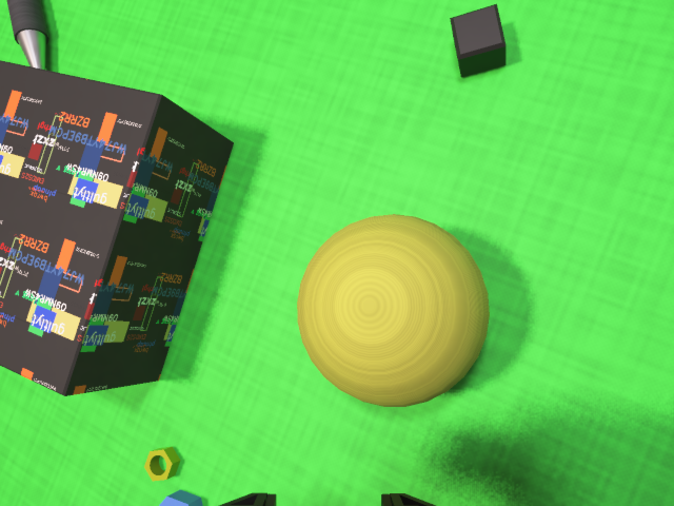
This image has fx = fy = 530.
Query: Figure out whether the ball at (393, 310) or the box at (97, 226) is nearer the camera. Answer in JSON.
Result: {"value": "ball"}
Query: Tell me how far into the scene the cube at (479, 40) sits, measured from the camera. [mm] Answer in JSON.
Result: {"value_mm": 204}
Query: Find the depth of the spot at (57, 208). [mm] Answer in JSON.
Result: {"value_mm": 206}
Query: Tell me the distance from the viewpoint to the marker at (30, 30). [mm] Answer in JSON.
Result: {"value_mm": 284}
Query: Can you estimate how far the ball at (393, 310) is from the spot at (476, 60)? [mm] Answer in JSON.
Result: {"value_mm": 116}
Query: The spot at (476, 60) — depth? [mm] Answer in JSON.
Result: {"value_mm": 210}
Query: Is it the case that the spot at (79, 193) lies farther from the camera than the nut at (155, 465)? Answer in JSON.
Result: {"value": false}
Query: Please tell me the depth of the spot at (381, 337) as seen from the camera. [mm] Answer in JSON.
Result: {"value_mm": 153}
